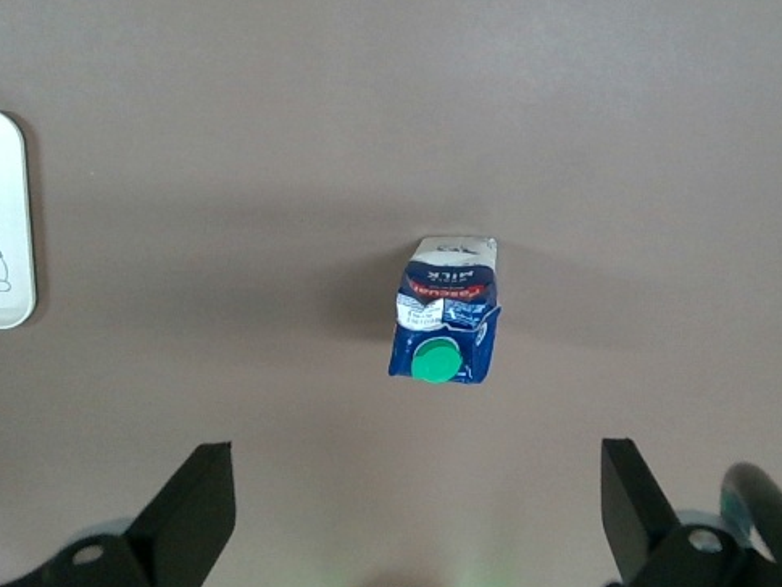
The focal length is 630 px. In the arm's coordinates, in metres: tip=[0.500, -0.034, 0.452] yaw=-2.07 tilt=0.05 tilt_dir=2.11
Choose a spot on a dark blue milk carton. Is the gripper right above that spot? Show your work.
Dark blue milk carton: at (449, 308)
Spot straight below the gripper: (455, 208)
Offset right in the picture ≈ -0.001 m
Offset up in the picture ≈ -0.040 m
Picture right, in the arm's axes = (cos(yaw), sin(yaw)) = (cos(-2.07), sin(-2.07)) = (-0.479, -0.878)
Picture up, in the arm's axes = (-sin(yaw), cos(yaw)) = (0.878, -0.479)
Move = offset right · picture right + offset up · picture up = -0.001 · (-0.479, -0.878) + (-0.040) · (0.878, -0.479) = (-0.035, 0.020) m
Goal = tip + move = (0.500, -0.034) + (-0.035, 0.020) = (0.465, -0.014) m
Length of the move = √((-0.035)² + 0.020²) = 0.040 m
Lined up (within 0.02 m)? 0.040 ≥ 0.02, so no
